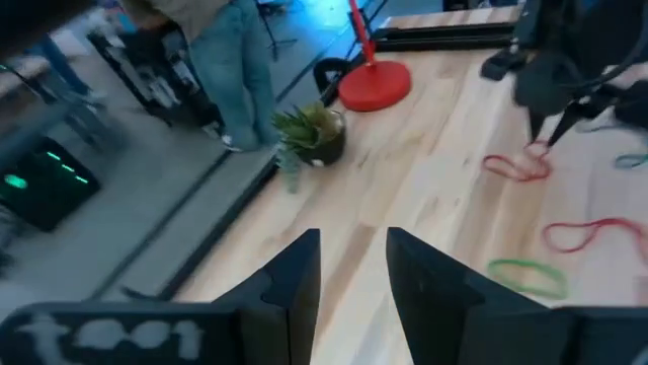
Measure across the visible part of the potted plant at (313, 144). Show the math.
Real size ≈ 11.6 cm
Edges: (278, 153), (345, 137)
Size in the image = √((345 - 278)² + (153 - 137)²) = 69 px
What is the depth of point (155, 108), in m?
2.847
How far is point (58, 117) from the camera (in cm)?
257.6
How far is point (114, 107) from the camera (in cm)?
356.2
